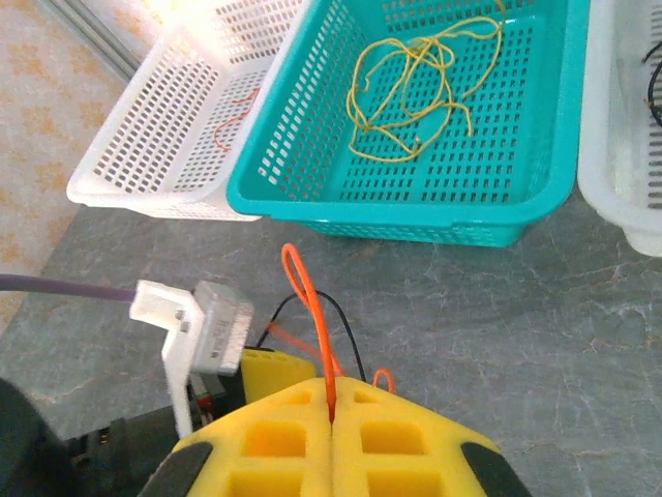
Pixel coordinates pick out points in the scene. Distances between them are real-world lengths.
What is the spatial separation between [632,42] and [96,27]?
807 mm

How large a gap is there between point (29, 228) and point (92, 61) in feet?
1.063

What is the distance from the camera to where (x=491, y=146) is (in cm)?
38.3

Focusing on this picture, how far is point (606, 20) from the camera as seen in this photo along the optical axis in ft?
0.871

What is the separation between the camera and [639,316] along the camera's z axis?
0.888ft

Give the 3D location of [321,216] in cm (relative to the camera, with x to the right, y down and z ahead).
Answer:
(-1.0, -2.0, 29.0)

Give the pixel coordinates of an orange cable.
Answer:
[307,300]

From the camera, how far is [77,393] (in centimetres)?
46.2

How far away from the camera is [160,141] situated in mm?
565

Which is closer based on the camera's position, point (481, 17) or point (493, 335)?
point (493, 335)

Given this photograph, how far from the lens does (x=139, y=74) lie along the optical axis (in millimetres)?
550

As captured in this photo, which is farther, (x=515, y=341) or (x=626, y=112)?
(x=626, y=112)

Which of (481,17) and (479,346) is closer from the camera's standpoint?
(479,346)

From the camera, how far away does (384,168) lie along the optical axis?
1.381 feet

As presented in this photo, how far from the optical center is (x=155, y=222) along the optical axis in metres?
0.556

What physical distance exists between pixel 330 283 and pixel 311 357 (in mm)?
72

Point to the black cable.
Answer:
(350, 333)

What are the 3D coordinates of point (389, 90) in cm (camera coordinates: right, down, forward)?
(6.4, -18.2, 47.6)

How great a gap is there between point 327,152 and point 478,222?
0.238 metres
